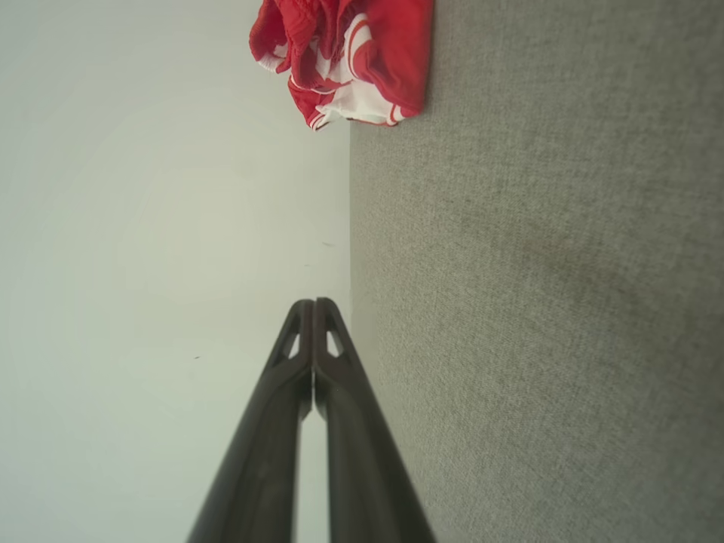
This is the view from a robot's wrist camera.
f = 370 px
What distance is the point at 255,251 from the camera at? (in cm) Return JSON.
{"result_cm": 53.9}

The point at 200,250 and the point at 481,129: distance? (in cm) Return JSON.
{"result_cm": 45.5}

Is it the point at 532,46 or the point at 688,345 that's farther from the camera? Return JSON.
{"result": "point at 532,46"}

